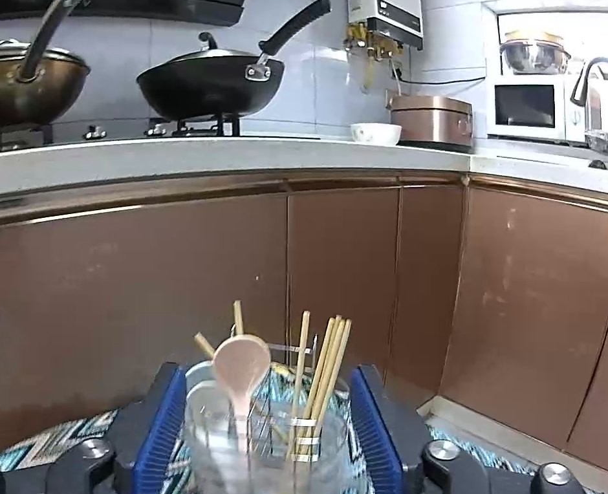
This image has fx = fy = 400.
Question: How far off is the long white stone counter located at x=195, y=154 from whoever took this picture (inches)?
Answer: 19.2 in

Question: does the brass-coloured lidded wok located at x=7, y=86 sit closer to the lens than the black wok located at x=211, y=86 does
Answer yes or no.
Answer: Yes

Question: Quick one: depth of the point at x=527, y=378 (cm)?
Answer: 90.8 cm

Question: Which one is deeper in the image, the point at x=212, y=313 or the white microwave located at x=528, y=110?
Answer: The white microwave located at x=528, y=110

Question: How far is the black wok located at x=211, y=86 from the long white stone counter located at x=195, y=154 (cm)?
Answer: 28.8 cm

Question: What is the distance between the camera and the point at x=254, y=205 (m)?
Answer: 0.573 m

